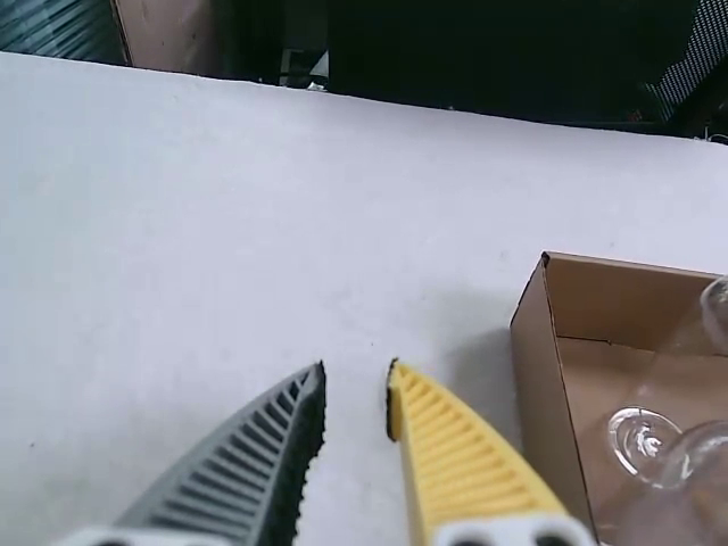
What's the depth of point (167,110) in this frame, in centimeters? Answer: About 39.0 cm.
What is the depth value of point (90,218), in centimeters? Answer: About 29.7 cm.
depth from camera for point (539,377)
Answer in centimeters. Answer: About 21.3 cm.
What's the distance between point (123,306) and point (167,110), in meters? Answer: About 0.197 m.
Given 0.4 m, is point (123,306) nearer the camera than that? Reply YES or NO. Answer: YES.
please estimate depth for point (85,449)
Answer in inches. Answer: About 8.0 in.
